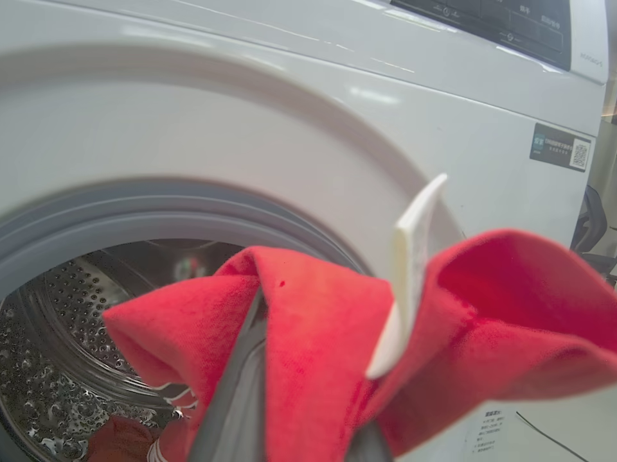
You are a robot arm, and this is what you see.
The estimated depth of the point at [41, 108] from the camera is 11 cm.
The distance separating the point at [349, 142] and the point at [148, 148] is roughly 10 cm.
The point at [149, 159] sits 13 cm from the camera.
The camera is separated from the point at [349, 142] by 16 cm.
